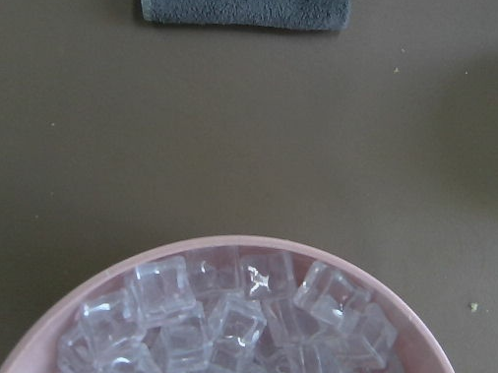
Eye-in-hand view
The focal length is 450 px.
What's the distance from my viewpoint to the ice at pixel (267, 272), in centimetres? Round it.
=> 21 cm
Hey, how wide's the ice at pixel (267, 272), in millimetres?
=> 22 mm
